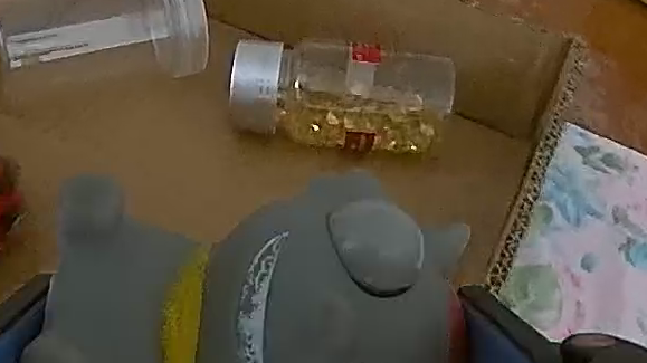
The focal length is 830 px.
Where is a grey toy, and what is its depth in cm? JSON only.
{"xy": [311, 332], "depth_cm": 10.4}
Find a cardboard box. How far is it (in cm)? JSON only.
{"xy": [192, 175], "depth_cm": 34.3}
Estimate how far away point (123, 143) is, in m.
0.352
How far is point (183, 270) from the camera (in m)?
0.114
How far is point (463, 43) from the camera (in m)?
0.359
